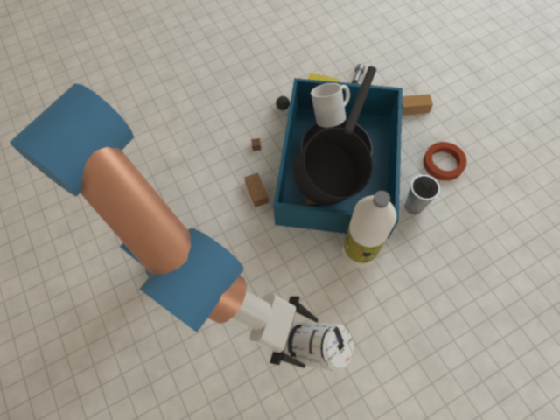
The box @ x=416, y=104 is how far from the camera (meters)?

1.237 m, roughly.

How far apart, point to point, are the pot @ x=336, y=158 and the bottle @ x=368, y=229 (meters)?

Straight line: 0.279 m.

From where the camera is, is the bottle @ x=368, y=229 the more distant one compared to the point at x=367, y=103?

Nope.

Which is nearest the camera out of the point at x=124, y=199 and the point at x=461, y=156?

Pretty sure it's the point at x=124, y=199.

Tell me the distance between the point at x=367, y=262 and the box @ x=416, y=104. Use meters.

Somewhere around 0.513 m.

